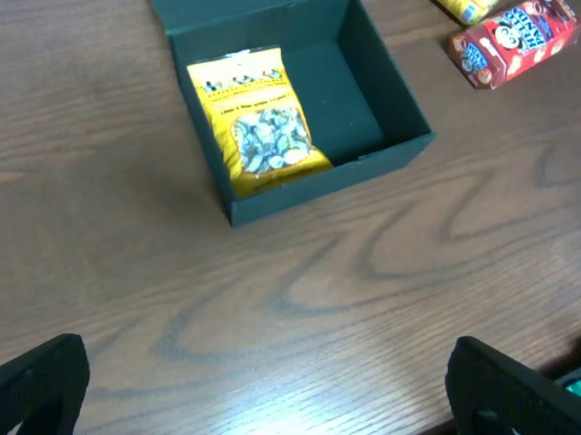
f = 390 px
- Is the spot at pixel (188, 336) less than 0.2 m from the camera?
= No.
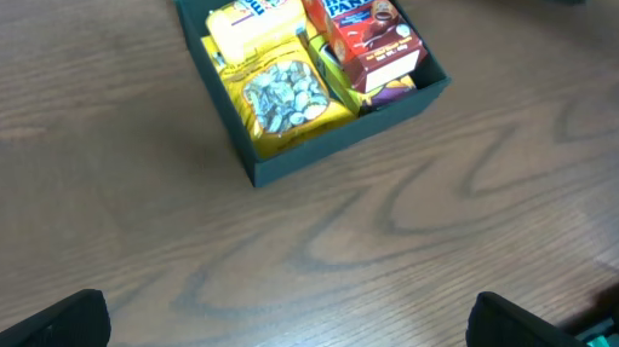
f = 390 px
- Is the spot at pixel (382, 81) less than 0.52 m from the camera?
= Yes.
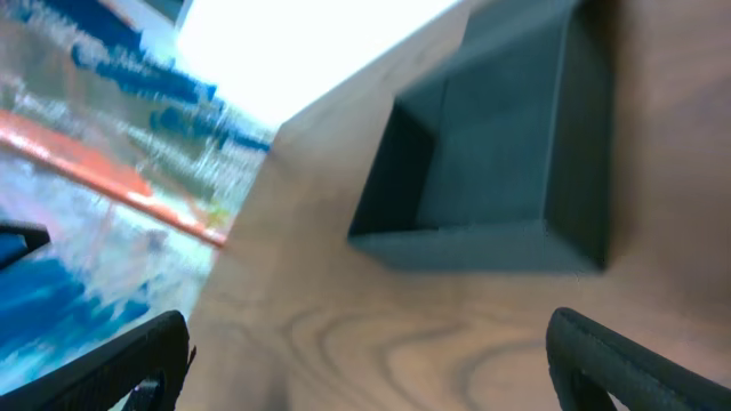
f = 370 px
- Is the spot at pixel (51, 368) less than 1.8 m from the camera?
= Yes.
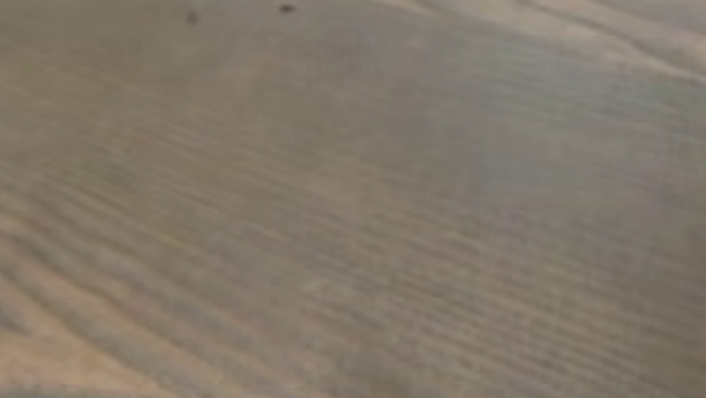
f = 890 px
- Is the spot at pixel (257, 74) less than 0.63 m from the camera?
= Yes.
